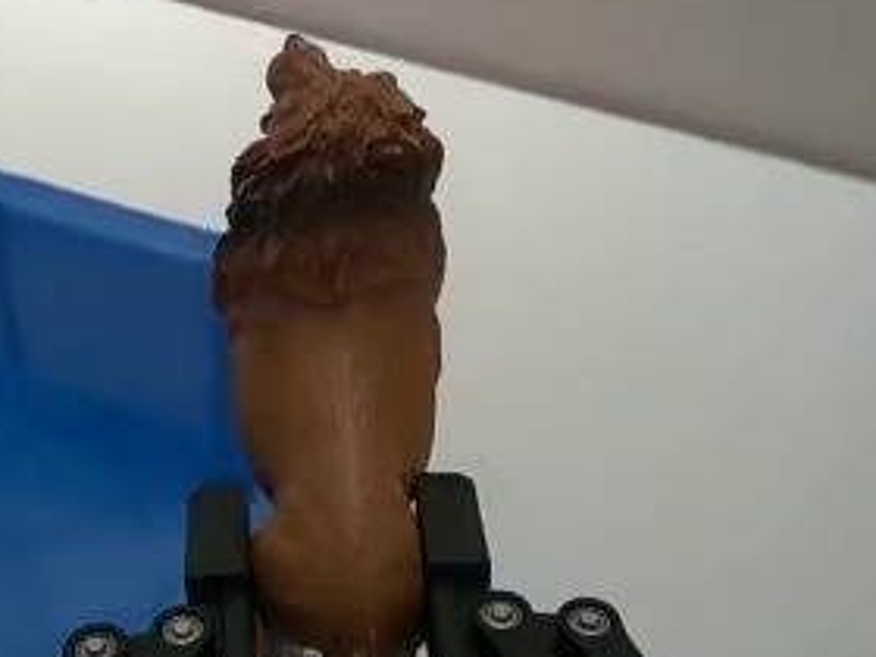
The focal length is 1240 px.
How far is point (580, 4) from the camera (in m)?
0.53
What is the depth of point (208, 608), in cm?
15.3
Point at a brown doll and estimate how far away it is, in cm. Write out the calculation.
Pixel: (326, 264)
Opposite edges: (237, 401), (434, 408)
Span in pixels = √((434 - 237)² + (408 - 401)²) = 197 px
True span ≈ 2.7 cm
Distance = focal length · true span / span in pixels = 1240 · 2.7 / 197 = 17.0 cm
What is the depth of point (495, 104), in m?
0.54
